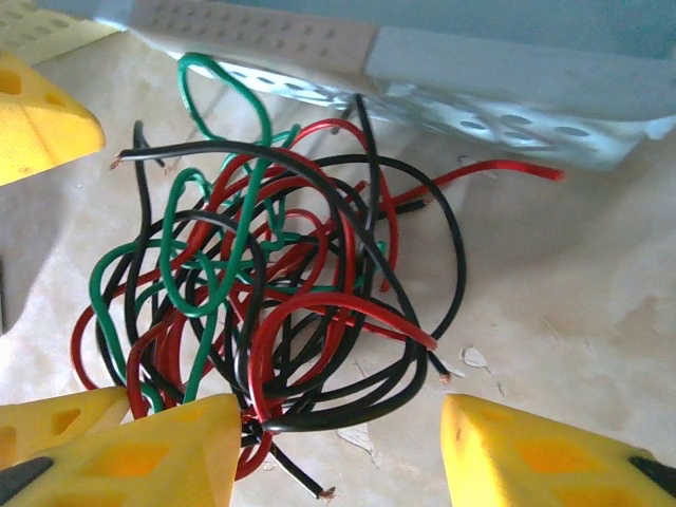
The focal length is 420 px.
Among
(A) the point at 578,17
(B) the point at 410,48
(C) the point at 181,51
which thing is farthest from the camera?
(A) the point at 578,17

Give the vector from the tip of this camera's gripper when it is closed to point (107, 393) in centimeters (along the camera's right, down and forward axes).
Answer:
(-5.9, -0.1, 1.0)

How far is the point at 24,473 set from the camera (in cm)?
6.0

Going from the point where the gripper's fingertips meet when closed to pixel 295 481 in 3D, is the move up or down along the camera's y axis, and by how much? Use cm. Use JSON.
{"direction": "down", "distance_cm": 6.0}

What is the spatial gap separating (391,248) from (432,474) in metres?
0.086

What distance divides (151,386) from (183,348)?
79 millimetres

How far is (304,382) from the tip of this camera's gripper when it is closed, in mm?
47

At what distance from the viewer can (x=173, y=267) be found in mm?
136

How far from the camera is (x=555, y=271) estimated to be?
145 mm

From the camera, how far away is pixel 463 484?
7.9 centimetres

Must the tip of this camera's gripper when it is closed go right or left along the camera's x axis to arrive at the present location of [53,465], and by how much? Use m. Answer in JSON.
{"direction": "left", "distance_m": 0.044}

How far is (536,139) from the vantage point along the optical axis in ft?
0.402

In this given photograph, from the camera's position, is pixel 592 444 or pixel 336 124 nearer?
pixel 592 444

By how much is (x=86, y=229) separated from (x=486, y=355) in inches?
9.11

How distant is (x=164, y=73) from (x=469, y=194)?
7.17 inches

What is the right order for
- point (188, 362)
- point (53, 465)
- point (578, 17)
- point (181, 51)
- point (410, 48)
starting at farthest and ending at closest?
point (188, 362) > point (578, 17) > point (181, 51) > point (410, 48) > point (53, 465)

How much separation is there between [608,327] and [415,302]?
0.215ft

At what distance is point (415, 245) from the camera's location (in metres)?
0.166

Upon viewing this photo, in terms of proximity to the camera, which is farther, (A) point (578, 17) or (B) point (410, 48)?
(A) point (578, 17)

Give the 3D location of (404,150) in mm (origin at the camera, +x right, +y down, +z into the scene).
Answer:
(27, -44, 171)

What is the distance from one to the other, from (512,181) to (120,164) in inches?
8.27

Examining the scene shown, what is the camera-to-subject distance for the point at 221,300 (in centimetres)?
11.9

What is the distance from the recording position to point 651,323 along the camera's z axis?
0.132 metres

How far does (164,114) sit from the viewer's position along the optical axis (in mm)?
228

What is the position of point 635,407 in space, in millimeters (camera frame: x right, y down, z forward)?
(95, 48, 132)

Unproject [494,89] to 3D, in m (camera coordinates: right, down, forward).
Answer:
(0.029, -0.031, 0.076)
